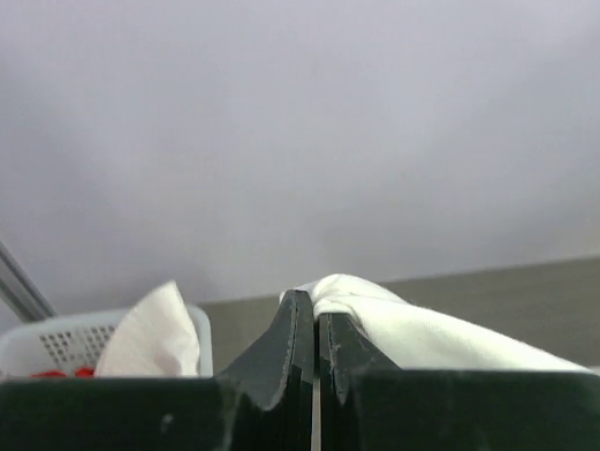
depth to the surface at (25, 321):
61.5 cm
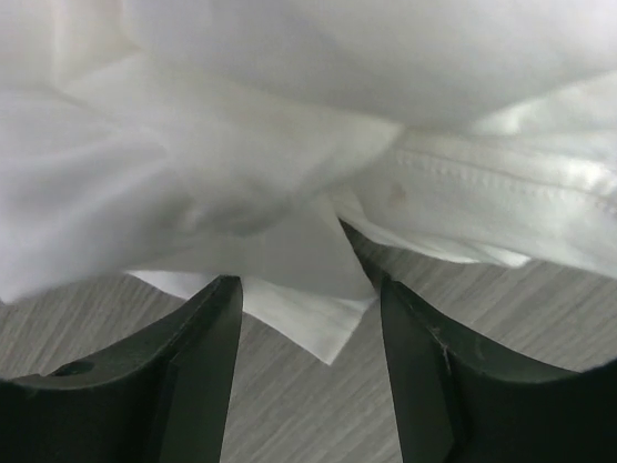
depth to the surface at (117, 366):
7.2 cm
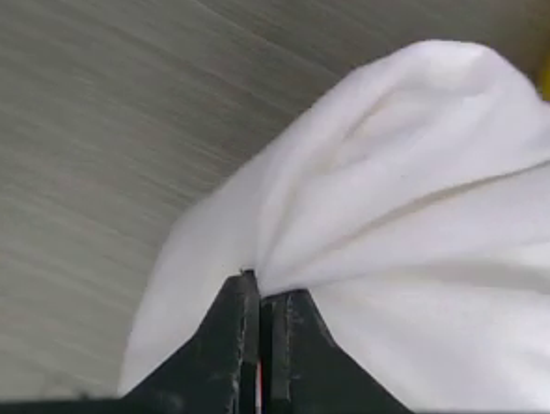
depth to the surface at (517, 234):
21.0 cm
